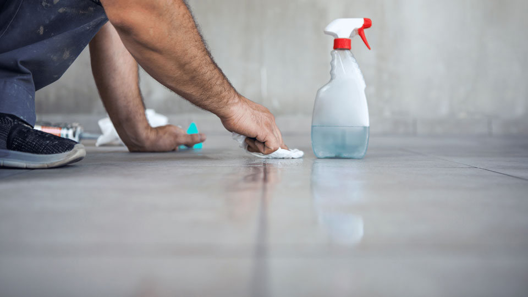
Query: Measure the spray bottle near column 342, row 98 to the white spray nozzle near column 347, row 30, straight line. Measure in inches.
Result: 4.6
Query: Measure the white cleaning cloth near column 113, row 134 to the point at column 18, row 154, straight line. Measure in inches.
Result: 26.3
Query: Measure the white cloth on floor near column 272, row 155 to the point at column 46, row 18, straight line. Measure in inches.
Result: 17.1
Query: Measure the point at column 122, row 4 to the point at column 253, row 111, straight line. Measure in inches.
Result: 11.2
Query: depth of the spray bottle near column 342, row 98
Measure in inches.
Result: 42.6
Query: Please determine whether the white cleaning cloth near column 113, row 134 is closer to the camera than the white spray nozzle.
Result: No.
Query: Tell me the distance between the camera and the white cloth on floor near column 272, row 155. Measure in inches.
Result: 43.3
